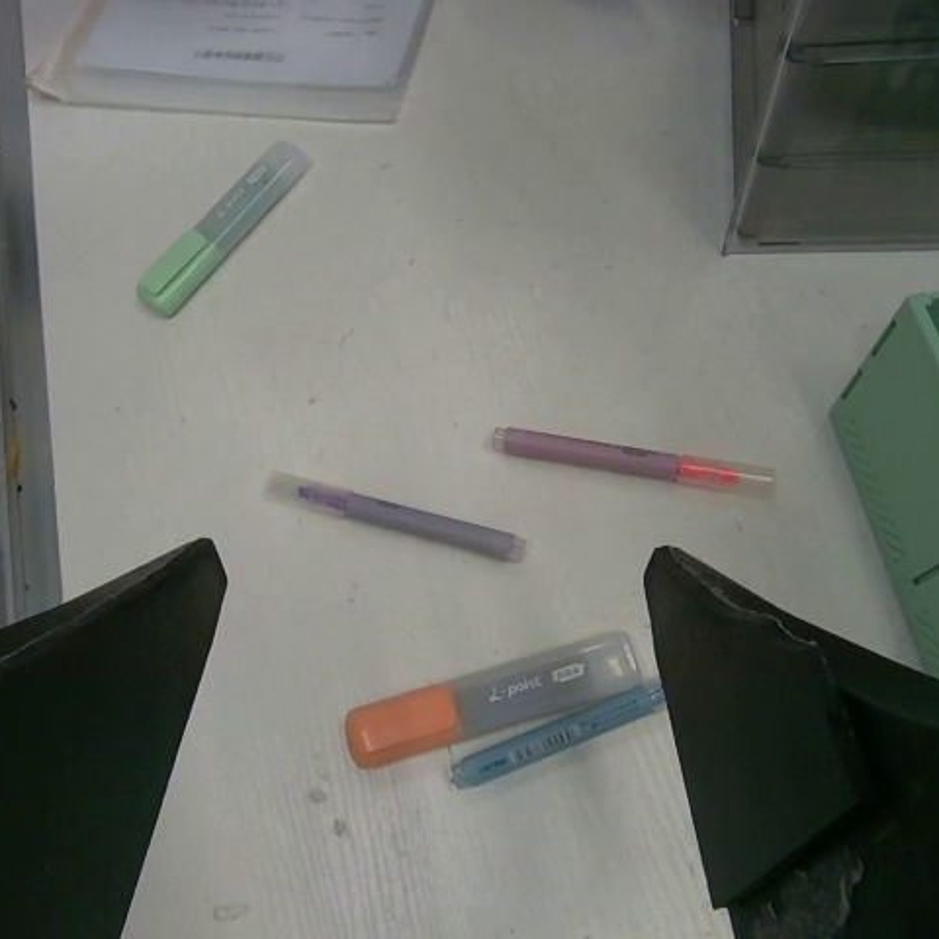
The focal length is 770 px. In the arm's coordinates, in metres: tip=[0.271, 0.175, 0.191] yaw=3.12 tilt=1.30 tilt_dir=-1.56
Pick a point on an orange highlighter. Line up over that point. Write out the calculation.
Orange highlighter: pixel (493, 699)
Spot straight below the gripper: (493, 690)
Offset right in the image ≈ 0.000 m
Offset up in the image ≈ -0.004 m
Image right, in the arm's axes = (cos(yaw), sin(yaw)) = (cos(3.12), sin(3.12)) = (-1.000, 0.022)
Image up, in the arm's axes = (-sin(yaw), cos(yaw)) = (-0.022, -1.000)
Move = offset right × image right + offset up × image up = 0.000 × (-1.000, 0.022) + (-0.004) × (-0.022, -1.000) = (0.000, 0.004) m
Target = tip + move = (0.271, 0.175) + (0.000, 0.004) = (0.271, 0.179) m
Length of the move = √(0.000² + 0.004²) = 0.004 m
Already lined up (within 0.02 m)? 0.004 < 0.02, so yes
